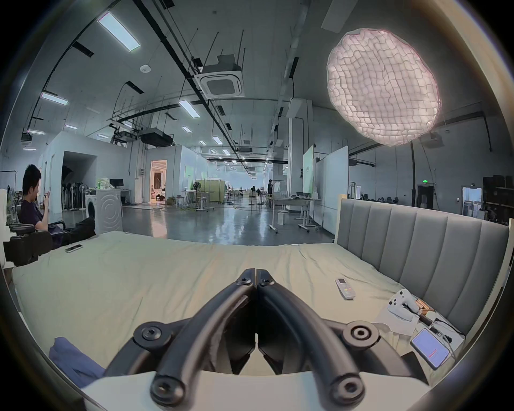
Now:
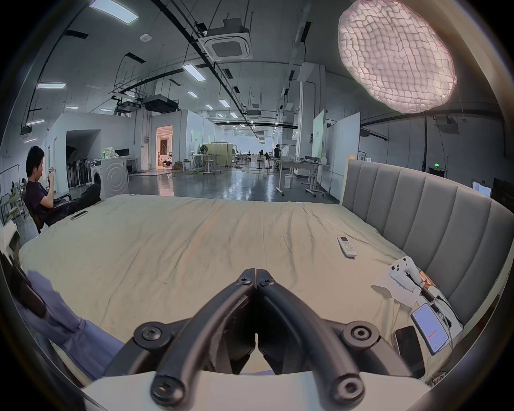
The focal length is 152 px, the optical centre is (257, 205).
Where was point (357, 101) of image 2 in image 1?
[343, 132]
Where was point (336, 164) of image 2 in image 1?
[327, 198]
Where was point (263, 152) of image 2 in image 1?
[255, 188]
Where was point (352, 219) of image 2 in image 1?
[348, 257]
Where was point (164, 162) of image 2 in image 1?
[157, 196]
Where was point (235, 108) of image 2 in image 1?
[227, 144]
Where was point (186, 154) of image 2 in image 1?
[179, 189]
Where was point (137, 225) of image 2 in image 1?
[136, 272]
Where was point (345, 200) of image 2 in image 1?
[339, 239]
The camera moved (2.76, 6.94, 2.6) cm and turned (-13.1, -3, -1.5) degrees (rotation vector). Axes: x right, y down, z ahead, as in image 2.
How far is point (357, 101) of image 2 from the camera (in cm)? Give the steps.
Same point in image 1: (343, 132)
Lens distortion: too large to triangulate
Estimated depth ≈ 529.8 cm
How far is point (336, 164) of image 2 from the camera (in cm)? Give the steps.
Same point in image 1: (327, 198)
Lens distortion: too large to triangulate
Estimated depth ≈ 303.3 cm
